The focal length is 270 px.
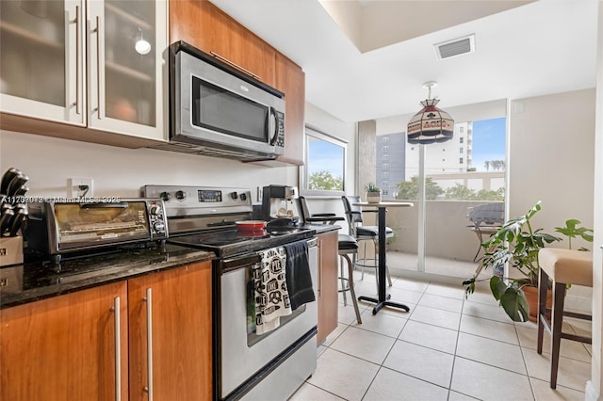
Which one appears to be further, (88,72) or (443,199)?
(443,199)

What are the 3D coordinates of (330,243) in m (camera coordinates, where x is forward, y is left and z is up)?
(2.13, -0.22, -0.33)

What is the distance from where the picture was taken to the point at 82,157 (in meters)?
1.31

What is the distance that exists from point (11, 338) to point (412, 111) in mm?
4076

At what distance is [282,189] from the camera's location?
2033 millimetres

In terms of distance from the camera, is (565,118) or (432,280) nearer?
(565,118)

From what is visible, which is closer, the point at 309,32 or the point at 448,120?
the point at 309,32

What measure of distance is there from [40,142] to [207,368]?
122 centimetres

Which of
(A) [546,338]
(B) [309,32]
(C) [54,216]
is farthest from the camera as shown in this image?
(A) [546,338]

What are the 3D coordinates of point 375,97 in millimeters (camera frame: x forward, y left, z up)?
(3100, -840, 1172)

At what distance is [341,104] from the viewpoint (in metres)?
3.31

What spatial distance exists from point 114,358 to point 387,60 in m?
2.52

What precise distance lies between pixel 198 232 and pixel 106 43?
3.44ft

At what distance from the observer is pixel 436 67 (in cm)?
235

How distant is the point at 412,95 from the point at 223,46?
7.27 feet

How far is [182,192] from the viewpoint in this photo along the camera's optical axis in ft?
5.54

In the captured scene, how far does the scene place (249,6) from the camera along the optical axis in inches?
63.2

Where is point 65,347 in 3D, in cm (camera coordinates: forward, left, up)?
(77, 67, -42)

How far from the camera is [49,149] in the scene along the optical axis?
1.21 metres

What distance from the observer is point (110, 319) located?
0.87m

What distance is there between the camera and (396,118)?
13.5 feet

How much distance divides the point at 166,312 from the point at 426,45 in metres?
2.34

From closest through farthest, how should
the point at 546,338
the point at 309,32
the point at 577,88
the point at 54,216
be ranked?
the point at 54,216, the point at 309,32, the point at 546,338, the point at 577,88
